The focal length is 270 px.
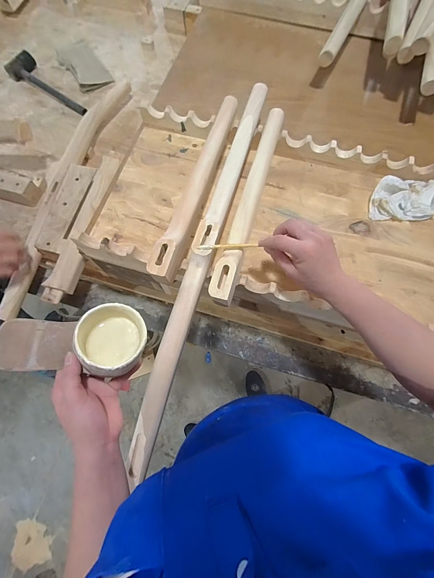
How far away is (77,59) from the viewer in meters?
0.922

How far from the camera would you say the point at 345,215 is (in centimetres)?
54.5

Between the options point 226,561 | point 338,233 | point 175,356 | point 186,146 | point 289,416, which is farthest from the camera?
point 186,146

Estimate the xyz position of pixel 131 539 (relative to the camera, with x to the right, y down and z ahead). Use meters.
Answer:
(-0.068, 0.197, 0.215)

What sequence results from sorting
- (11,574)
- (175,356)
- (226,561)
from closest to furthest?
(226,561) < (175,356) < (11,574)

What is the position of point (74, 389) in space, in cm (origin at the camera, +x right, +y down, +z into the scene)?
(-15.9, 11.2, 30.4)

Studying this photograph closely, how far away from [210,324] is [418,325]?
1.402ft

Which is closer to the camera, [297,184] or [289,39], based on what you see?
[297,184]

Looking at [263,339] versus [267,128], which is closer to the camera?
[267,128]

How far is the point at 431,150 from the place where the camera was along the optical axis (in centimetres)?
63.6

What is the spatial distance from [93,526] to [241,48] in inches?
39.51

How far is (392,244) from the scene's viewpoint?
52.1 centimetres

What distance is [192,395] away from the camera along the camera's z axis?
1.298 m

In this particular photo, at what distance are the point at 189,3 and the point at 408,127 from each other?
33.50 inches

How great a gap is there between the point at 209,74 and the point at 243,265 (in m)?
0.540

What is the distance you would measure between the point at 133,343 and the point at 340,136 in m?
0.674

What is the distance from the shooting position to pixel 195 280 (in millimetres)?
420

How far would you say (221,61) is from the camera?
2.311 ft

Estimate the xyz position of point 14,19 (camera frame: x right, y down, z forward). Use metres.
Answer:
(-0.764, -1.019, 1.028)

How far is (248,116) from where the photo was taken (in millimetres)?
536

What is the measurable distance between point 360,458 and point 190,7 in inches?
51.79

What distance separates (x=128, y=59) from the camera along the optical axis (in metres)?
0.952

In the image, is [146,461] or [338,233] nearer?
[146,461]
